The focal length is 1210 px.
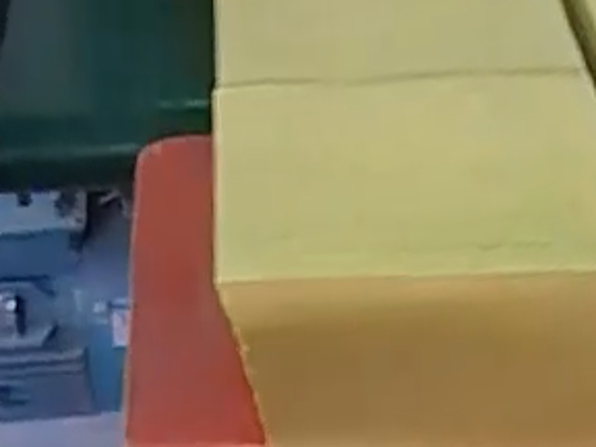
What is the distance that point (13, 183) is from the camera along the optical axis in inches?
27.87

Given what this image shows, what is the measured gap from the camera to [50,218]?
3.784 ft

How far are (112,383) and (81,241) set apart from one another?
179 millimetres

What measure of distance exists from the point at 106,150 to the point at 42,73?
456mm

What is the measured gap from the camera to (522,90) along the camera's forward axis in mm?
515

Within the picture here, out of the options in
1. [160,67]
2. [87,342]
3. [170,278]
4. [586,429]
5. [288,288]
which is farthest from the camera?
[87,342]

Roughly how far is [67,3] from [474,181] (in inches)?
24.07

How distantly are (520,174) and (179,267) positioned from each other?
0.243m

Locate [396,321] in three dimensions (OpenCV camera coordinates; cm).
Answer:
(3.7, 3.8, 46.6)

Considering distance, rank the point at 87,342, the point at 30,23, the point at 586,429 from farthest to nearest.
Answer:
the point at 87,342, the point at 30,23, the point at 586,429

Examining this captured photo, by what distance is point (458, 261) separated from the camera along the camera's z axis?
46.7 cm

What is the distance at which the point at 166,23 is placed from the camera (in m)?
0.928

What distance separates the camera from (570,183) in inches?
19.66

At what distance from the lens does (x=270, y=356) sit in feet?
1.568

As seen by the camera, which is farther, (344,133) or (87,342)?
(87,342)

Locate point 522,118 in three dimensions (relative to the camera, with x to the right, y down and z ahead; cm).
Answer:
(9.2, -4.3, 50.8)

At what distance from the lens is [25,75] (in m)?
1.129

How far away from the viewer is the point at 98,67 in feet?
3.423

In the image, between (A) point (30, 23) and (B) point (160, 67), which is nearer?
(B) point (160, 67)

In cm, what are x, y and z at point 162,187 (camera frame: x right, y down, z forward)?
(-7.6, -2.0, 68.1)

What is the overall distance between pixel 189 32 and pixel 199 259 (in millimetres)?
287

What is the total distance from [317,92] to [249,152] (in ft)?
0.172

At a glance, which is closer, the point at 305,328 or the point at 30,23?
the point at 305,328
